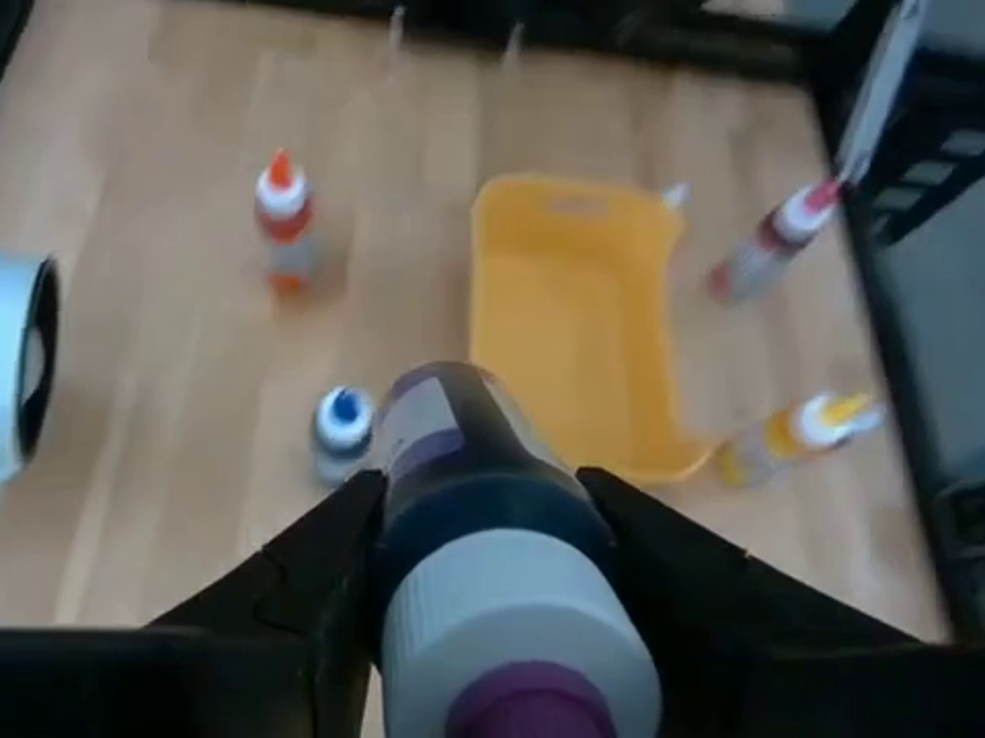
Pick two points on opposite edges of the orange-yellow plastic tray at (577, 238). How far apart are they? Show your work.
Physical size: about 14.0 cm
Edges: (471, 342), (666, 319)
Apparent size = sqrt((666 - 471)^2 + (342 - 319)^2) = 196 px
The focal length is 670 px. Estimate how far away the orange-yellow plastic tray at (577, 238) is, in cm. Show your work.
Distance = focal length * physical size / apparent size = 670 * 14.0 / 196 = 47.9 cm
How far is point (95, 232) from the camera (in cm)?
47.2
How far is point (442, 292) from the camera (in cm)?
49.7
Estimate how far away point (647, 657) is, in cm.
6.6
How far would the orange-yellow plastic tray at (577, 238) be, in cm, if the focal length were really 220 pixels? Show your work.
Distance = focal length * physical size / apparent size = 220 * 14.0 / 196 = 15.7 cm
